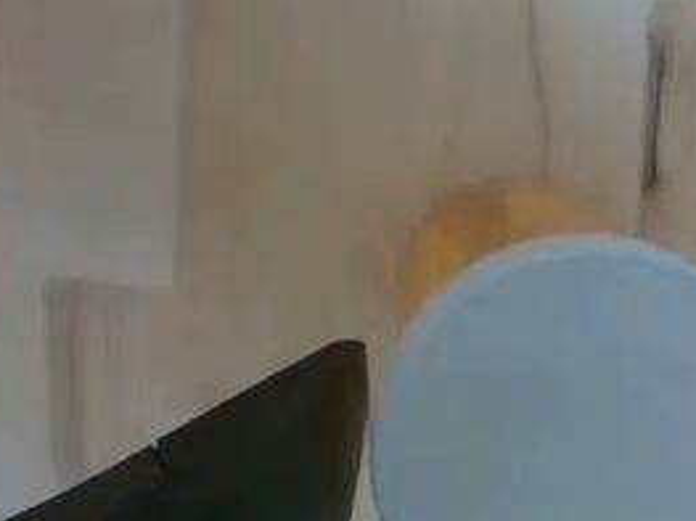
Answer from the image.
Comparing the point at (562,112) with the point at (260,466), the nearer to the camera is the point at (260,466).
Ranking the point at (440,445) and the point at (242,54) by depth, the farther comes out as the point at (242,54).
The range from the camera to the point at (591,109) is 14 centimeters.
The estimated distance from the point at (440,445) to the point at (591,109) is 8 centimeters.
